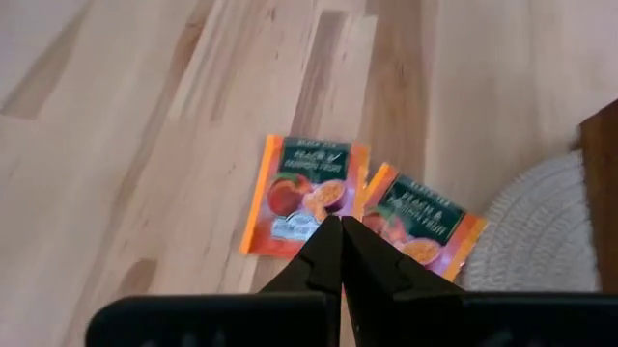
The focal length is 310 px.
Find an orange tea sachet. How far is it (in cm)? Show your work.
Pixel: (310, 186)
Endpoints: (254, 193), (361, 204)
Apparent size = sqrt((361 - 254)^2 + (204 - 193)^2) = 108 px
True size ≈ 6.4 cm
Depth = focal length * true size / apparent size = 310 * 6.4 / 108 = 18.4 cm
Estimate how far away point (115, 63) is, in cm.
23.6
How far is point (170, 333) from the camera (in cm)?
3.5
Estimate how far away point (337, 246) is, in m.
0.08
